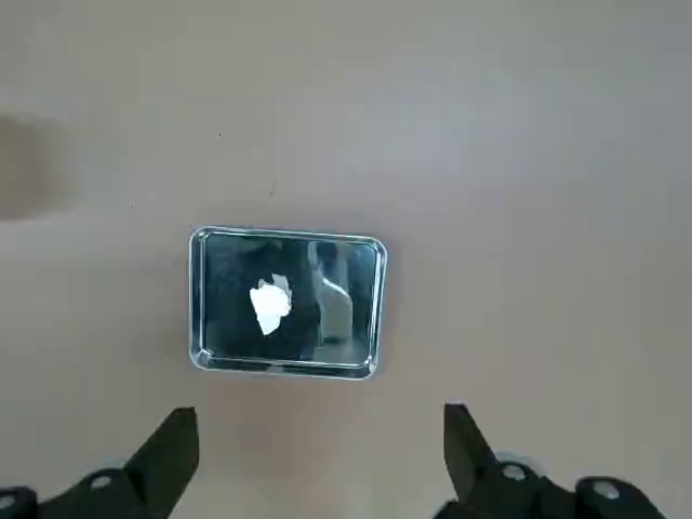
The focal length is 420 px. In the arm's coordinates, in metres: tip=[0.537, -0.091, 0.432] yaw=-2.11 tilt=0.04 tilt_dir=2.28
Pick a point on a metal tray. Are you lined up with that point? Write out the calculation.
Metal tray: at (287, 302)
Spot straight below the gripper: (346, 252)
Offset right in the picture ~ -0.084 m
Offset up in the picture ~ -0.070 m
Picture right, in the arm's axes = (cos(yaw), sin(yaw)) = (cos(-2.11), sin(-2.11)) = (-0.513, -0.858)
Picture up, in the arm's axes = (-sin(yaw), cos(yaw)) = (0.858, -0.513)
Move = offset right * picture right + offset up * picture up = -0.084 * (-0.513, -0.858) + (-0.070) * (0.858, -0.513) = (-0.017, 0.108) m
Goal = tip + move = (0.537, -0.091) + (-0.017, 0.108) = (0.520, 0.017) m
Distance to move = sqrt((-0.017)**2 + 0.108**2) = 0.109 m
Lined up (within 0.02 m)? 0.109 >= 0.02, so no
